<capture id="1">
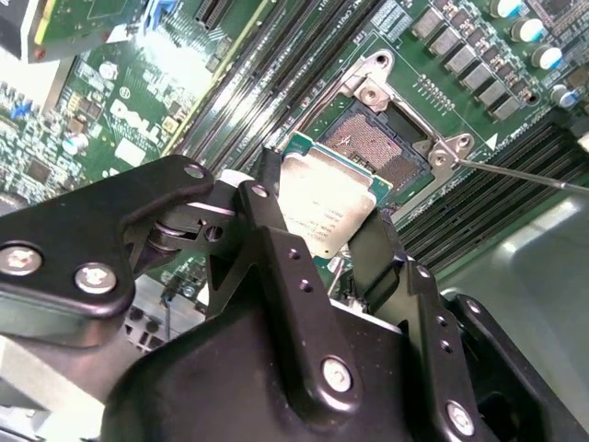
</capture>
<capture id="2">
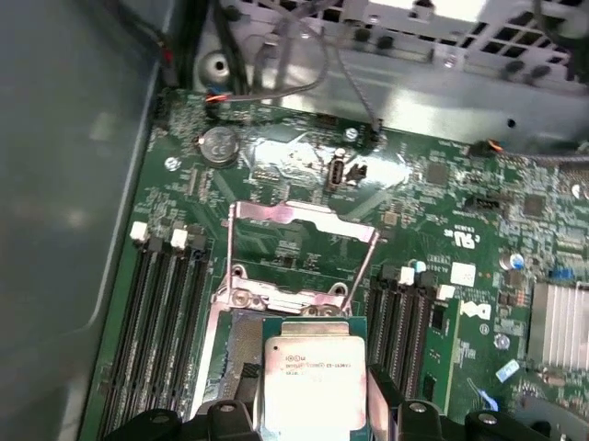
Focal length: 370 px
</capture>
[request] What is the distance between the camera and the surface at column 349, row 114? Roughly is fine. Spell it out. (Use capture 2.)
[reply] Nine inches.
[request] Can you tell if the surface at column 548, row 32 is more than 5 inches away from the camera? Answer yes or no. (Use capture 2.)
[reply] Yes.
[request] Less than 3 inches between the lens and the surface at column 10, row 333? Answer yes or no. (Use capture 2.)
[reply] No.
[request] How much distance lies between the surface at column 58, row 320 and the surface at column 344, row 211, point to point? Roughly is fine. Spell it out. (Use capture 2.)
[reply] Six inches.
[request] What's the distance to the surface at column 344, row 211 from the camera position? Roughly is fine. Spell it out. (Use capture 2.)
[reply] Eight inches.
